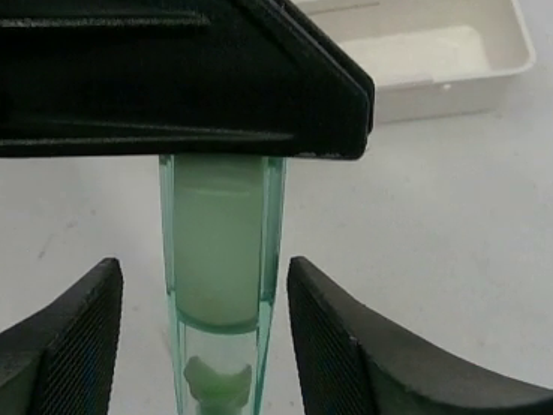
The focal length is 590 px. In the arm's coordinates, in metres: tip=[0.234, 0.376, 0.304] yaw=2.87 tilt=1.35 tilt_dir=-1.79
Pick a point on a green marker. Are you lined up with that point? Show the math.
Green marker: at (222, 201)
Going straight down, the gripper lands at: (204, 259)
Offset right in the image ≈ 0.010 m
Offset up in the image ≈ 0.000 m
Image right, in the arm's axes = (cos(yaw), sin(yaw)) = (cos(2.87), sin(2.87)) = (-0.963, 0.268)
Image up, in the arm's axes = (-sin(yaw), cos(yaw)) = (-0.268, -0.963)
Move = offset right × image right + offset up × image up = 0.010 × (-0.963, 0.268) + 0.000 × (-0.268, -0.963) = (-0.010, 0.003) m
Goal = tip + move = (0.234, 0.376) + (-0.010, 0.003) = (0.224, 0.379) m
Length of the move = √((-0.010)² + 0.003²) = 0.010 m
Lined up (within 0.02 m)? 0.010 < 0.02, so yes
